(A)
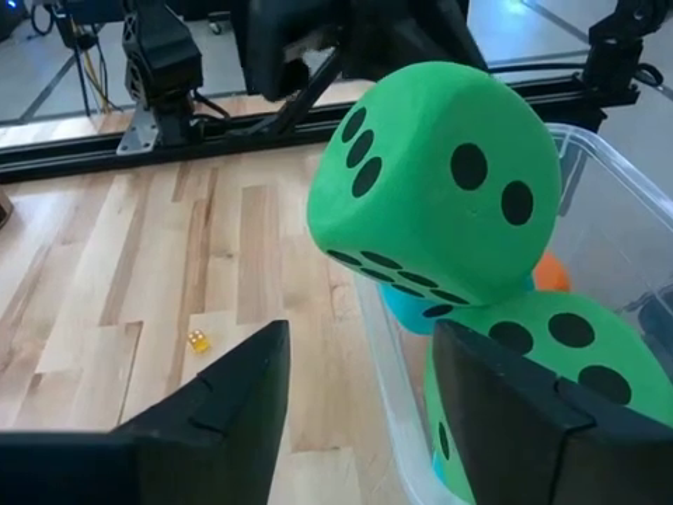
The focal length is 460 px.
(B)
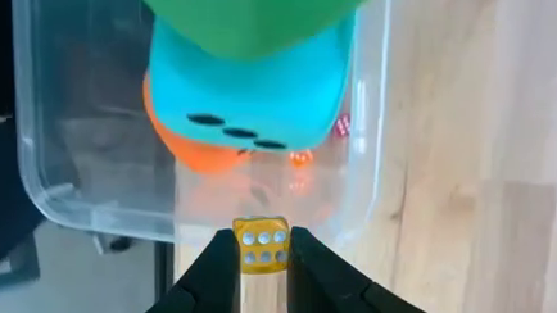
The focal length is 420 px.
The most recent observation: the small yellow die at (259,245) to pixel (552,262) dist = 10.1 inches
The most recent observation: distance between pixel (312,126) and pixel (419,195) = 6.2 inches
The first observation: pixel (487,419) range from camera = 3.2 inches
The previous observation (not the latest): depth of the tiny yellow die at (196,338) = 15.5 inches
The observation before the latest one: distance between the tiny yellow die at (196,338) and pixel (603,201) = 13.1 inches
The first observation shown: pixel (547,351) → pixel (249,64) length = 8.3 inches
